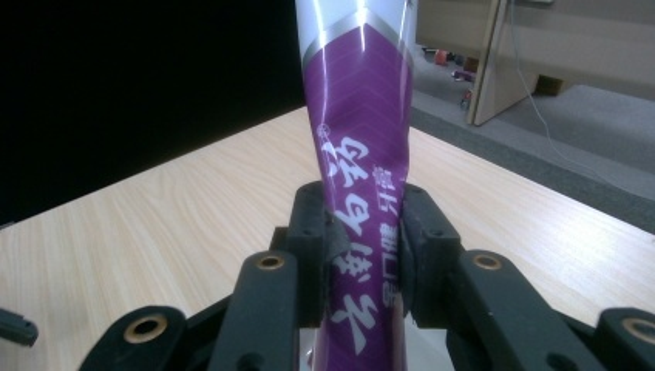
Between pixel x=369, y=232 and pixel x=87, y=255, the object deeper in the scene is pixel x=87, y=255.
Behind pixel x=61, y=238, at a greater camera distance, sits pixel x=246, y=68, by 20.2 cm.
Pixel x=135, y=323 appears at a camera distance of 5.8 cm.
